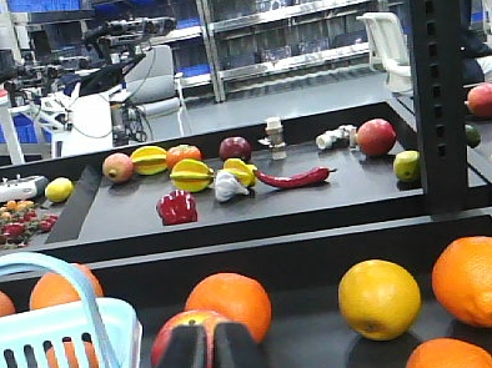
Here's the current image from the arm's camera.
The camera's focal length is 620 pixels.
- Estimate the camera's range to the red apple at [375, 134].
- The red apple at [375, 134] sits about 130.3 centimetres away.
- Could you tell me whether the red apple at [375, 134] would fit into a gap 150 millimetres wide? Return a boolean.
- True
